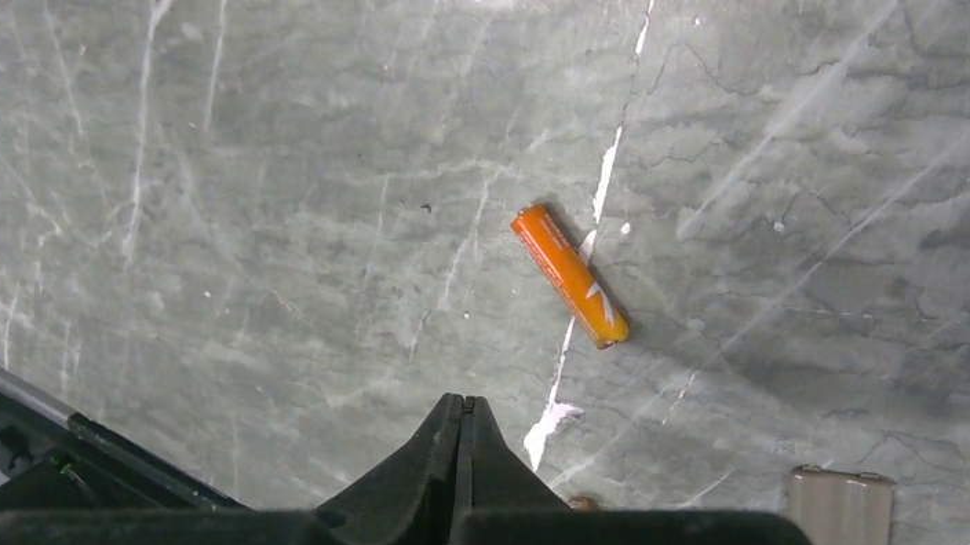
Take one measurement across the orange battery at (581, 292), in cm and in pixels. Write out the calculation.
Actual span ≈ 4.4 cm
Endpoints: (523, 211), (617, 342)
Apparent span = sqrt((617 - 523)^2 + (342 - 211)^2) = 161 px
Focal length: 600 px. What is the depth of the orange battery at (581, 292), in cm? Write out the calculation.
Depth = focal length * actual span / apparent span = 600 * 4.4 / 161 = 16.4 cm
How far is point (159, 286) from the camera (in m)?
0.26
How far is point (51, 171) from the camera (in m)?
0.26
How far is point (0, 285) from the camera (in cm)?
32.0
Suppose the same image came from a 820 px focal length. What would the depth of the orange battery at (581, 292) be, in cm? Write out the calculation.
Depth = focal length * actual span / apparent span = 820 * 4.4 / 161 = 22.4 cm
